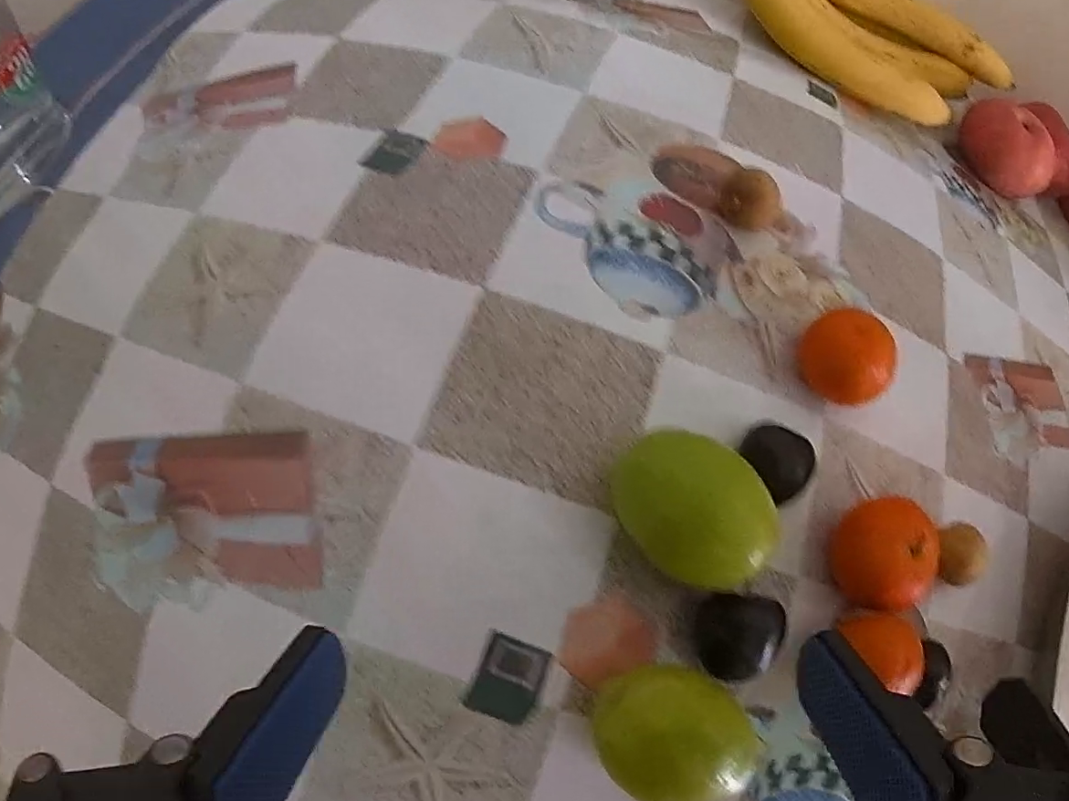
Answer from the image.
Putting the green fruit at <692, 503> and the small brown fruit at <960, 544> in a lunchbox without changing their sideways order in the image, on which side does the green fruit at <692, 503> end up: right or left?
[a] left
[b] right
a
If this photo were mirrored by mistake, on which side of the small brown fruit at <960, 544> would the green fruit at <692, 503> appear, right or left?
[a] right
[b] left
a
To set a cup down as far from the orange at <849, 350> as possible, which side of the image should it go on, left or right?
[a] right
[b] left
b
